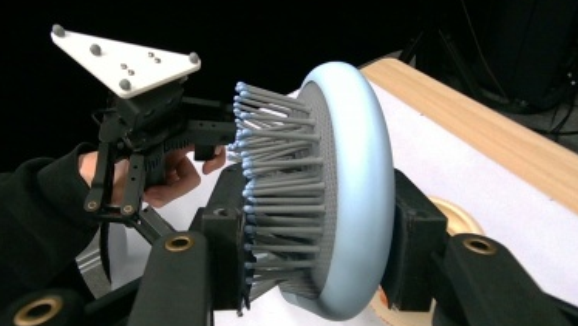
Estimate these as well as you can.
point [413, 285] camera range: 7 centimeters
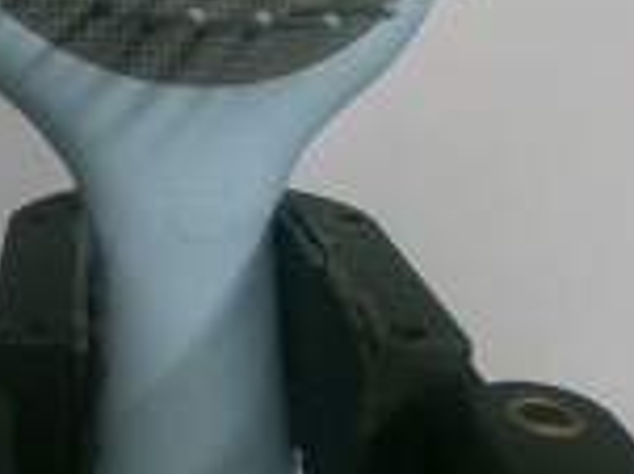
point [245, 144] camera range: 9 centimeters
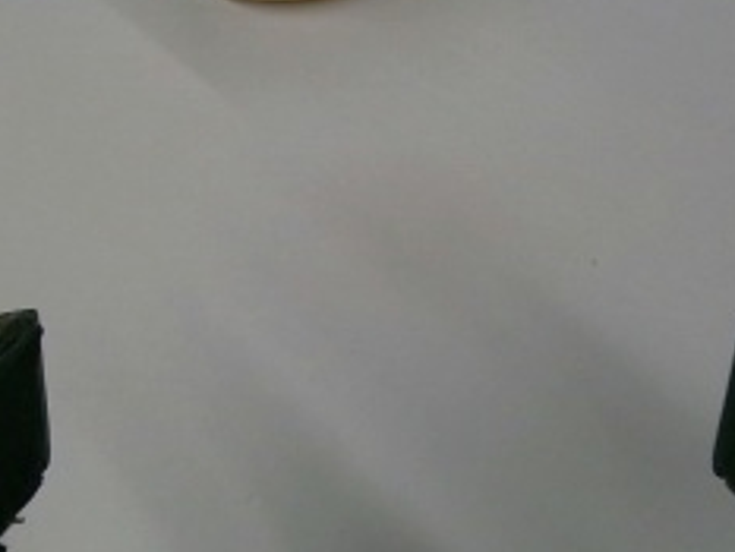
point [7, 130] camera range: 25 centimeters
